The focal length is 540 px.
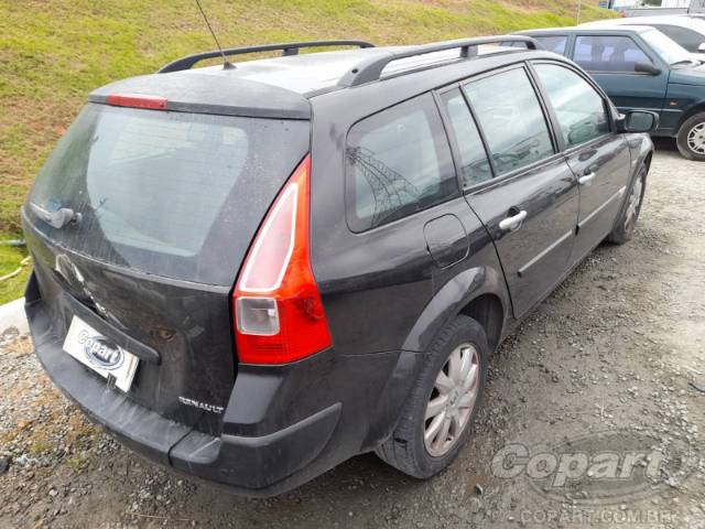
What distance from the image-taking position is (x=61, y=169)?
7.04 feet

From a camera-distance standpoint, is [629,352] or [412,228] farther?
[629,352]

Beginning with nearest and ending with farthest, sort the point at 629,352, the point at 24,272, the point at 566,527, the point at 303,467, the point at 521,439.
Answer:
the point at 303,467 < the point at 566,527 < the point at 521,439 < the point at 629,352 < the point at 24,272

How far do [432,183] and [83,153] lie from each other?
1368mm

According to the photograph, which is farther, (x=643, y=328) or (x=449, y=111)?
(x=643, y=328)

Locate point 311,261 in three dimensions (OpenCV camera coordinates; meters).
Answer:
(-0.12, -0.01, 1.62)

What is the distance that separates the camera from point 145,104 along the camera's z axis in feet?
6.38

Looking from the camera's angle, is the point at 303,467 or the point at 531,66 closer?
the point at 303,467

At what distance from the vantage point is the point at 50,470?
243 cm

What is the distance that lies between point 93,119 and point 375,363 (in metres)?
1.48

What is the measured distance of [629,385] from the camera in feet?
9.29

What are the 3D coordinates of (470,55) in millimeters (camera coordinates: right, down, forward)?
(586, -1032, 2656)

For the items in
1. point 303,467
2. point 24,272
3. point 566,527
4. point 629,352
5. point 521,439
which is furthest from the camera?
point 24,272

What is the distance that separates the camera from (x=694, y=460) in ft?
7.73

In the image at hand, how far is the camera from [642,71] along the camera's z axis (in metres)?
6.91

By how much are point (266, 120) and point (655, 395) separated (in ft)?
7.83

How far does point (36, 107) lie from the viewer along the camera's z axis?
6.38 metres

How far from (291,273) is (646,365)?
235 centimetres

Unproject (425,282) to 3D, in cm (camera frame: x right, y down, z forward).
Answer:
(27, 7, 198)

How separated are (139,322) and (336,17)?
1421 centimetres

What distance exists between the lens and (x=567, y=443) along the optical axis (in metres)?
2.48

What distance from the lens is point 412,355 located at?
6.42 ft

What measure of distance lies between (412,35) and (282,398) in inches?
577
